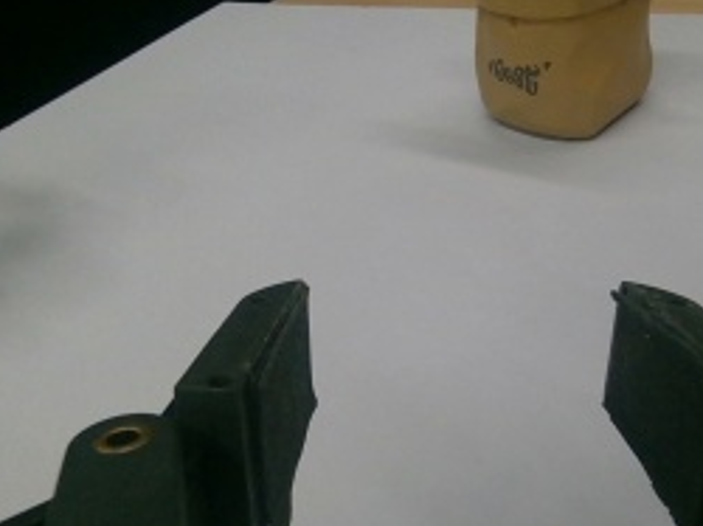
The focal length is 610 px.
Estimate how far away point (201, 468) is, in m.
0.075
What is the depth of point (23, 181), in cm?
42.1
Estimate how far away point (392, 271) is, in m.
0.258
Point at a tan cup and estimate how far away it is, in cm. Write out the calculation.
Pixel: (563, 63)
Edge pixels: (476, 59), (650, 59)
Size in the image = 650 - 476 = 174 px
True size ≈ 8.0 cm
Depth = focal length × true size / size in the image = 610 × 8.0 / 174 = 28.0 cm
